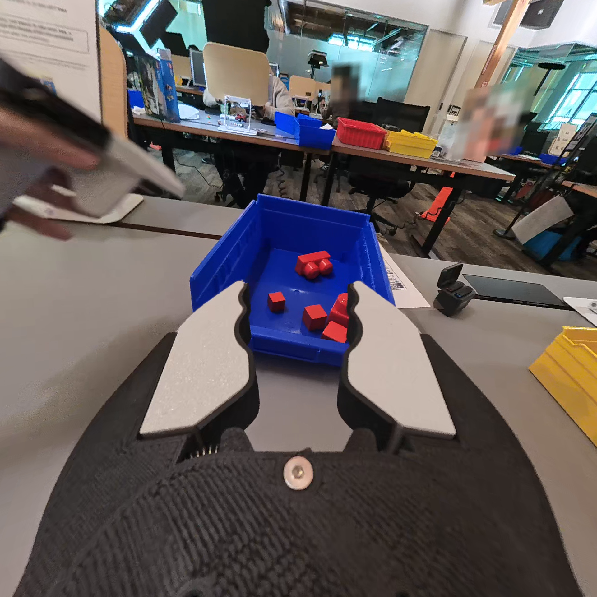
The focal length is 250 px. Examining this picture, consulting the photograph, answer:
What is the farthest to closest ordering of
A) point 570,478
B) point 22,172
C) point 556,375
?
1. point 556,375
2. point 570,478
3. point 22,172

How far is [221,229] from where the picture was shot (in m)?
0.56

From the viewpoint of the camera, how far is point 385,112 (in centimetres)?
215.4

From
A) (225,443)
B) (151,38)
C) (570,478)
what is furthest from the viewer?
(151,38)

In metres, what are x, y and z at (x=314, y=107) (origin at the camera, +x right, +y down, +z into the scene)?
(0.227, -2.659, 3.485)

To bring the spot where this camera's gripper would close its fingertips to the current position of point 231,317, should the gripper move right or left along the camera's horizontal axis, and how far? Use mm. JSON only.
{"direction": "left", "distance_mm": 27}

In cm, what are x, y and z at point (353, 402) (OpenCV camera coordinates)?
(1.6, 2.9, 7.1)

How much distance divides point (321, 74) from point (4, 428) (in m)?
5.49

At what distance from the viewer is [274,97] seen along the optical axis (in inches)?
73.30

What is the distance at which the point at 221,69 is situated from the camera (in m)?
1.34

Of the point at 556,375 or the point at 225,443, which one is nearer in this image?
the point at 225,443

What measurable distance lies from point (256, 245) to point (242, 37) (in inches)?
56.99

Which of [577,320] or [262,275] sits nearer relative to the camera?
[262,275]

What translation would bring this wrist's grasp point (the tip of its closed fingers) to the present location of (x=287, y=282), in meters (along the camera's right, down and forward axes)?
(-0.020, -0.020, 0.292)

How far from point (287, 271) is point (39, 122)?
345mm

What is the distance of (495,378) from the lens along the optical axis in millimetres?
435

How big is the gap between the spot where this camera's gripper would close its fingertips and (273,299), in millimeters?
224

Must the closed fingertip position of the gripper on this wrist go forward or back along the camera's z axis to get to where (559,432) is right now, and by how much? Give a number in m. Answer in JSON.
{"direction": "forward", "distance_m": 0.230}

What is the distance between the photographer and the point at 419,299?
0.45 meters

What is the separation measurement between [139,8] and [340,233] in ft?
4.91

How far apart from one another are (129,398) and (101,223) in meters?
0.58

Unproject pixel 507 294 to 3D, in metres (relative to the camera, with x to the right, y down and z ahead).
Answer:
(0.551, -0.011, 0.660)

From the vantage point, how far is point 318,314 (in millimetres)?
348

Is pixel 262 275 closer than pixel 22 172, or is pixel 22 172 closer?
pixel 22 172

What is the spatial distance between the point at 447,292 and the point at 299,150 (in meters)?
1.32

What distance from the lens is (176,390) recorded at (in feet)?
0.23

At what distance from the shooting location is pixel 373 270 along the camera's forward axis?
0.35 metres
